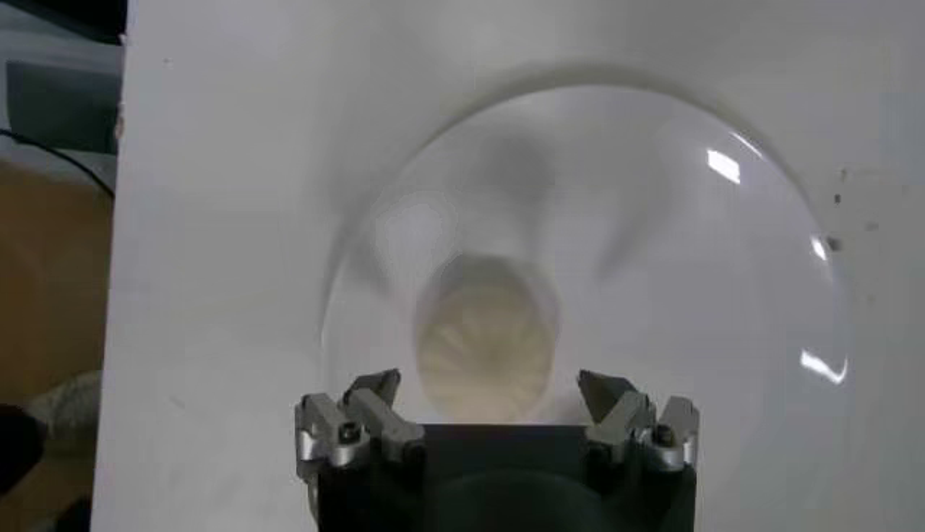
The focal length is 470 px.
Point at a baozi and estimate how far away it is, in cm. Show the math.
Pixel: (487, 343)
Endpoints: (418, 353), (551, 353)
Apparent span = 551 - 418 = 133 px
Physical span ~ 8.2 cm
Depth = focal length * physical span / apparent span = 470 * 8.2 / 133 = 29.0 cm
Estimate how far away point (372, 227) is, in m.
0.263
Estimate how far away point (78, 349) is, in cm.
87.3
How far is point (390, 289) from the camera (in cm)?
27.4
